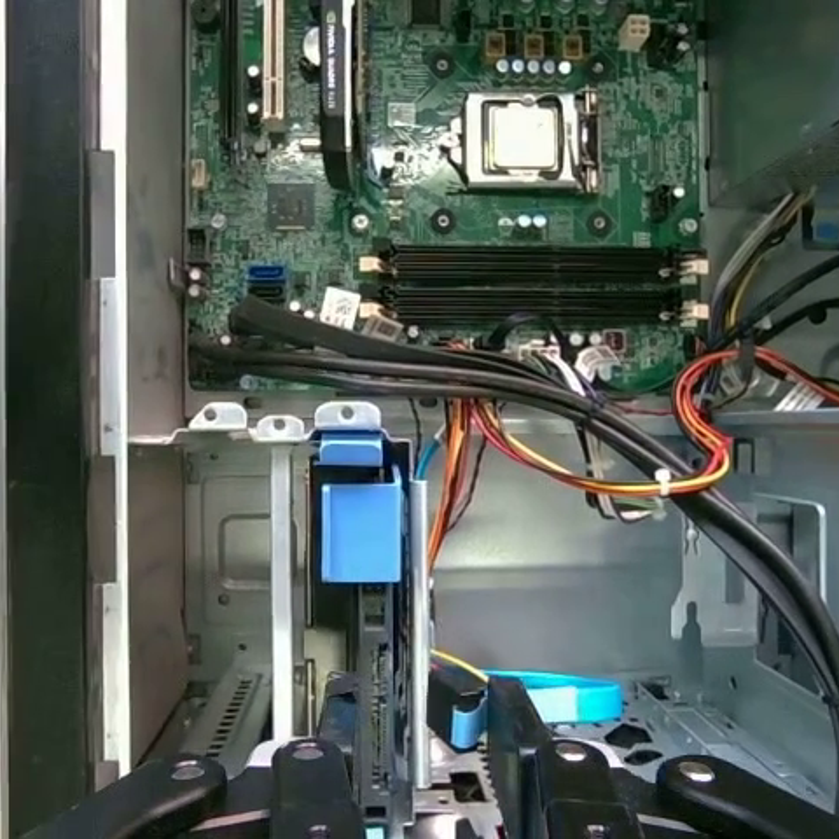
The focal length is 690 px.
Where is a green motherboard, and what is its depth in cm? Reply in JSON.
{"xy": [268, 214], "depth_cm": 32.3}
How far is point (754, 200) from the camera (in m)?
0.334
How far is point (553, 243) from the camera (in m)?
0.329
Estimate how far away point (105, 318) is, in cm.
17.2
